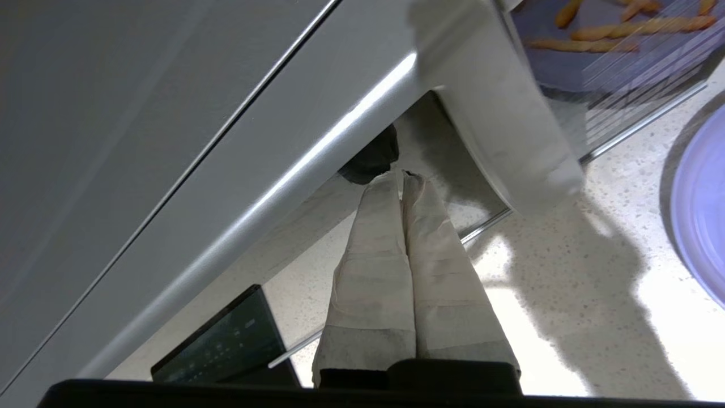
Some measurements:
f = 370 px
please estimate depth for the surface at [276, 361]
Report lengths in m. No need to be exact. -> 0.47
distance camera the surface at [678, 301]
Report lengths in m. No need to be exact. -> 0.26
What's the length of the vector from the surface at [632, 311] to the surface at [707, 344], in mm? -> 44
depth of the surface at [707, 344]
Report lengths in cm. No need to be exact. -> 25
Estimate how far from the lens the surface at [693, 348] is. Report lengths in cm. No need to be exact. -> 25
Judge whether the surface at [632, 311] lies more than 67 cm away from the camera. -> no
